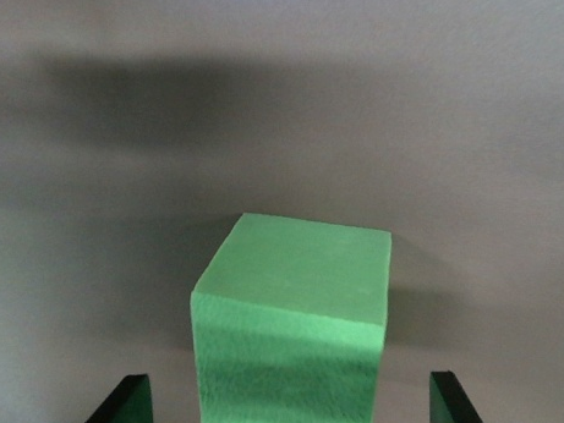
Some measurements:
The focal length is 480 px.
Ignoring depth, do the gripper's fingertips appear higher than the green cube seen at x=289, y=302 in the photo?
No.
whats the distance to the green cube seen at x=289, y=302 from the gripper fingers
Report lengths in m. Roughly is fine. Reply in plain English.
Estimated at 0.04 m.
